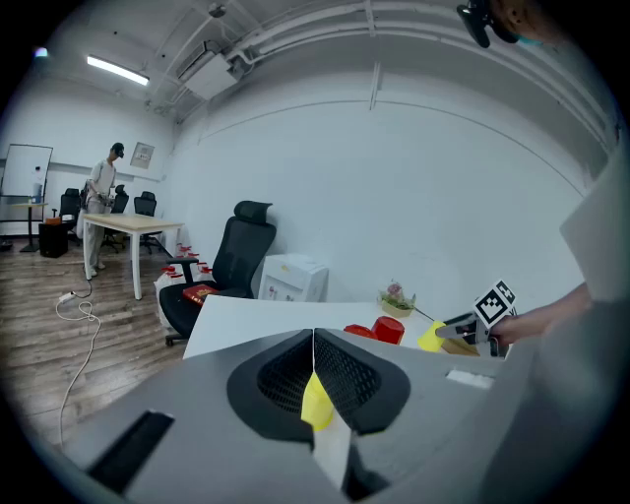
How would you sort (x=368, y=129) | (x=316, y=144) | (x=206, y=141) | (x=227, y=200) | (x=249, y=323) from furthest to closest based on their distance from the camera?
(x=206, y=141), (x=227, y=200), (x=316, y=144), (x=368, y=129), (x=249, y=323)

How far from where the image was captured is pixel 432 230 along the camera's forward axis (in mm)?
740

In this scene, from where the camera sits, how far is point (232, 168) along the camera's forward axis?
1371 mm

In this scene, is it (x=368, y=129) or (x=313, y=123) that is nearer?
(x=368, y=129)

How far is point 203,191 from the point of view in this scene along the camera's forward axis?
1611 mm

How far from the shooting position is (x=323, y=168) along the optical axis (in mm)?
986

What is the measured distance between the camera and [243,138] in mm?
1320

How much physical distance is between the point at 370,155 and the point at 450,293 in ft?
3.35

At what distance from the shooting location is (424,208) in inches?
29.58

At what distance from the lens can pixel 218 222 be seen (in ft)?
4.79

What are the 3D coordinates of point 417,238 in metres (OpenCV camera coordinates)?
(0.613, -0.087, 0.776)

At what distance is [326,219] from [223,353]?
981 millimetres

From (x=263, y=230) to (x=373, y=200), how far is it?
0.75 metres

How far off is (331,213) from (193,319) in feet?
3.43

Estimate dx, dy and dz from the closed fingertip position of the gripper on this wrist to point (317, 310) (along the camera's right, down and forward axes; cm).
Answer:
(0.4, 15.5, 41.2)

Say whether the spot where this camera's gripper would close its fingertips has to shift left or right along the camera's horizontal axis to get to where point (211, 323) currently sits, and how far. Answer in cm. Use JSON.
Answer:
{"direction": "left", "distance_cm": 26.2}

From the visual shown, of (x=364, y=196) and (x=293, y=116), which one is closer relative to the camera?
(x=364, y=196)

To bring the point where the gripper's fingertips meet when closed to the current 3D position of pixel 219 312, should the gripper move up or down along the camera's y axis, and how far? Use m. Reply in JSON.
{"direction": "down", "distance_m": 0.110}

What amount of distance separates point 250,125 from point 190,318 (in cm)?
190.0

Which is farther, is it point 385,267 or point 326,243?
point 326,243

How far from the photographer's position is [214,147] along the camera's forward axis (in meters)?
1.56

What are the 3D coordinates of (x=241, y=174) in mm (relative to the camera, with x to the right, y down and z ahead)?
(-728, -792, 1310)

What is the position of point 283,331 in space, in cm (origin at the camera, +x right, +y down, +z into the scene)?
(-8.0, 20.7, 36.6)

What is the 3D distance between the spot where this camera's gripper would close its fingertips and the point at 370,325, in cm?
48.1

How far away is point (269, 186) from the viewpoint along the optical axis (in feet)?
3.85

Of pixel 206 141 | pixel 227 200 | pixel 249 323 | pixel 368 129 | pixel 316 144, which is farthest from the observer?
pixel 206 141

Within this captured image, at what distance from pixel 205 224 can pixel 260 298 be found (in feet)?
4.58
